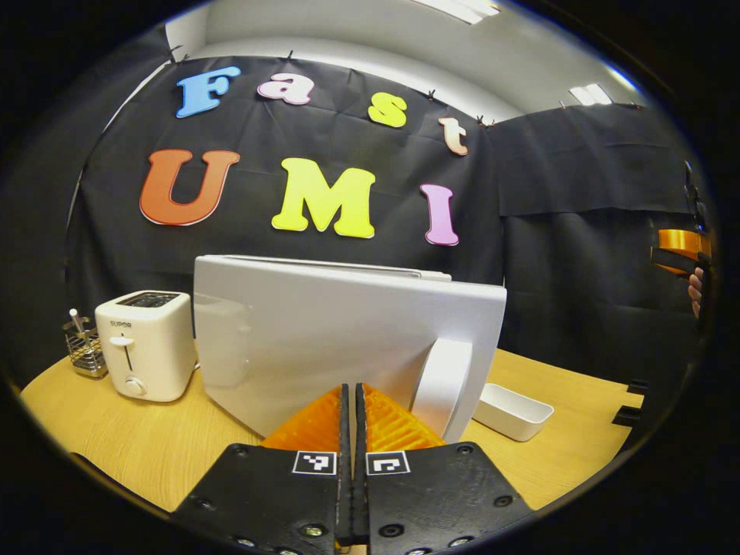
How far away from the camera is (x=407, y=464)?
59 mm

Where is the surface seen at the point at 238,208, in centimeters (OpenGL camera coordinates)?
(-37.9, 23.1, -62.0)

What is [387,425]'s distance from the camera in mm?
94

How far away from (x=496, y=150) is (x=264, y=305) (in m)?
1.451

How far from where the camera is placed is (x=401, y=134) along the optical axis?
0.861 metres

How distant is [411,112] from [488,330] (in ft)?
3.862

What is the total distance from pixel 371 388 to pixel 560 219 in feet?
3.792

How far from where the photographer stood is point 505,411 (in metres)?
0.249

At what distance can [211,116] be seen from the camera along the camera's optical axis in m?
0.525

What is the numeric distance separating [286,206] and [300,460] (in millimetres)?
743

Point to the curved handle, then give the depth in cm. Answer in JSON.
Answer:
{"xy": [442, 385], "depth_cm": 11.1}

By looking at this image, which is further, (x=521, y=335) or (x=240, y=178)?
(x=521, y=335)

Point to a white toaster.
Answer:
(144,343)

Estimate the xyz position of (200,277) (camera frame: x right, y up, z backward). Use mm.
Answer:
(-183, 0, -223)

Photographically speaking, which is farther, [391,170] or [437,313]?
[391,170]

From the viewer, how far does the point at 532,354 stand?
89.7 cm

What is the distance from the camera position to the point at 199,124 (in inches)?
20.07

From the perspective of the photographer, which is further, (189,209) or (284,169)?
(284,169)

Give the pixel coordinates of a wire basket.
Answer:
[82, 349]

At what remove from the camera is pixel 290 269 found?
172 mm
